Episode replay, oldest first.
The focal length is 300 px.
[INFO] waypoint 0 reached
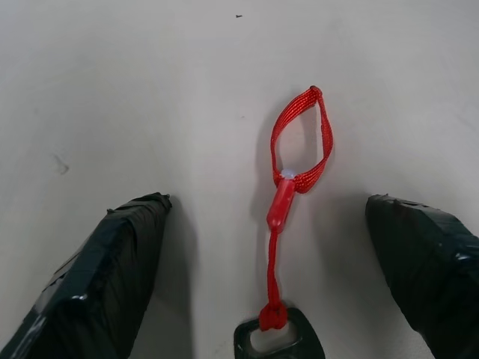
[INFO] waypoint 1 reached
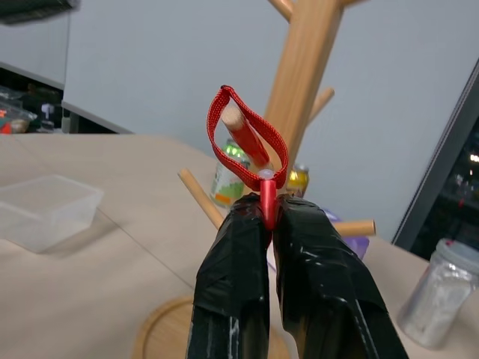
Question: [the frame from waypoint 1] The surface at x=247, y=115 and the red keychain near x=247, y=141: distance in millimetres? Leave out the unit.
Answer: 9

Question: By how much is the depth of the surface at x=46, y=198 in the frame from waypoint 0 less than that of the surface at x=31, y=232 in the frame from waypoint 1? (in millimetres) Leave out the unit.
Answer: 176

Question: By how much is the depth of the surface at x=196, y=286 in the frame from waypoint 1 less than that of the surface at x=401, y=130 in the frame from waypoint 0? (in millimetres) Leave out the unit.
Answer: 55

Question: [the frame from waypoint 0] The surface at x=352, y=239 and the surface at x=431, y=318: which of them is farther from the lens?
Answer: surface at x=352, y=239

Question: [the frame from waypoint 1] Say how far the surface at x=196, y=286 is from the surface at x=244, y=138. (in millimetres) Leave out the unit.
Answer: 52

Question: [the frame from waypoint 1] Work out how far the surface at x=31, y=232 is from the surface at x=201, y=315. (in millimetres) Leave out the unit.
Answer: 303

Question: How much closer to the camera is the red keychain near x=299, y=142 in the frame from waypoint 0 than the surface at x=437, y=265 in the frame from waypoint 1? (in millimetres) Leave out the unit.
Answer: 179

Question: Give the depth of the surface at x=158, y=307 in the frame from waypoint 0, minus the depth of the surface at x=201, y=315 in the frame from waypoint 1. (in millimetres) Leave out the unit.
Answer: 33

